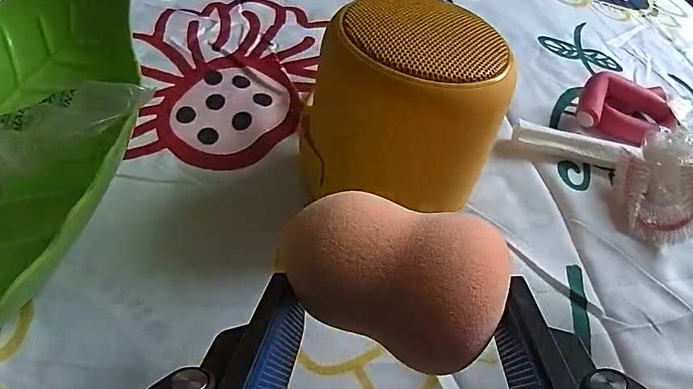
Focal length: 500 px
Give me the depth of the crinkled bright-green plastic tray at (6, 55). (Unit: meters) ~0.218 meters
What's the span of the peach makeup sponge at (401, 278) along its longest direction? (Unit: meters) ~0.050 meters
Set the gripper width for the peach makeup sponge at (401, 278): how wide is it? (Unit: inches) ~1.2 inches
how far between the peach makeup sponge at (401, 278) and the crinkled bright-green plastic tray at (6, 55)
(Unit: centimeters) ~27.0 centimeters
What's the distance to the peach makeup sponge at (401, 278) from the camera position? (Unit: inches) ~3.8 inches
